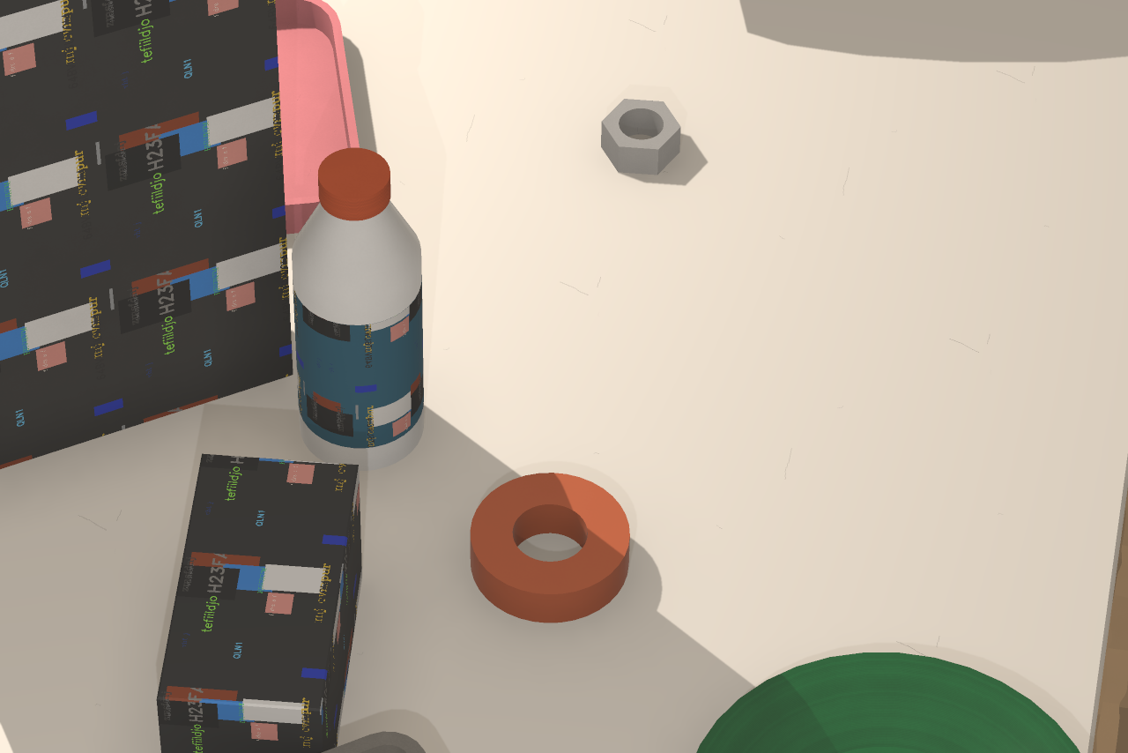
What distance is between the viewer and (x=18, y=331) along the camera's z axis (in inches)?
72.33

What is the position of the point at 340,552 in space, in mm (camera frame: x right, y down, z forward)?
(-91, 72, 1768)

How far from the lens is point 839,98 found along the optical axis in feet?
6.754

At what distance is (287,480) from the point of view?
1794mm

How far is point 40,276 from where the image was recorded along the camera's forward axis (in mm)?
1820

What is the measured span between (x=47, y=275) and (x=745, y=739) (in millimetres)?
350

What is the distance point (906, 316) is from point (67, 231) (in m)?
0.394

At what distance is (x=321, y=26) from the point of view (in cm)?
207.8

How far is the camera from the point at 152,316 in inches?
73.49

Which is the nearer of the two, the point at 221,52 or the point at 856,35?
the point at 221,52

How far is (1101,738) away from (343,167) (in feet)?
3.302

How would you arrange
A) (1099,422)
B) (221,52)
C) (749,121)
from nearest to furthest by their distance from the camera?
(221,52) < (1099,422) < (749,121)

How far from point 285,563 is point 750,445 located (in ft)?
0.812

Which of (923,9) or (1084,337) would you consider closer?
(1084,337)

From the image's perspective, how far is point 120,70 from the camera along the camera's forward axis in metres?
1.756

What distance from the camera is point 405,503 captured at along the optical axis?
1.884 m

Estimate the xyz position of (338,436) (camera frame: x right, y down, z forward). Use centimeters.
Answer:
(-9.7, 2.6, 188.1)

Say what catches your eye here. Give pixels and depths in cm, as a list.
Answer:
- bottle (358, 318): 182.5 cm
